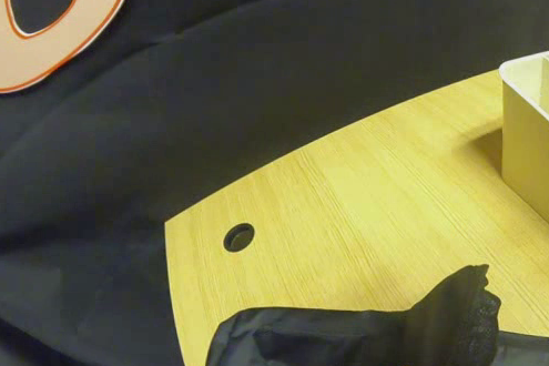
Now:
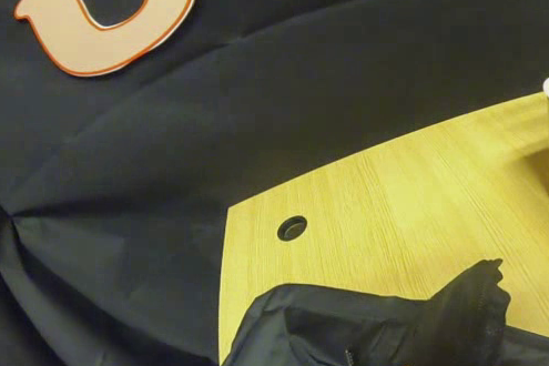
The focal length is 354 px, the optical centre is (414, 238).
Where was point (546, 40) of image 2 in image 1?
[483, 25]
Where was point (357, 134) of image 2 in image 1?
[295, 131]
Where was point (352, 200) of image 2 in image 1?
[298, 200]
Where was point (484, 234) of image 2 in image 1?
[444, 223]
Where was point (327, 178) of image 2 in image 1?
[268, 179]
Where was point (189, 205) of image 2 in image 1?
[123, 224]
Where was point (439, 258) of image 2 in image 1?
[404, 252]
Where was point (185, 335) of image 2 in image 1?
[143, 364]
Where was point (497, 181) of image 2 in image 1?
[447, 167]
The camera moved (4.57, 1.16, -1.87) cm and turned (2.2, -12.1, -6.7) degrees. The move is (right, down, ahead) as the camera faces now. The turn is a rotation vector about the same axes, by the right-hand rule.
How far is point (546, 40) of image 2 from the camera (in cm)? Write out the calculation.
Match in image 1: (483, 25)
Lens distortion: too large to triangulate
Estimated depth ~ 53.0 cm
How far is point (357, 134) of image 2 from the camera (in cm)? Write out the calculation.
Match in image 1: (295, 131)
Lens distortion: too large to triangulate
Estimated depth ~ 61.3 cm
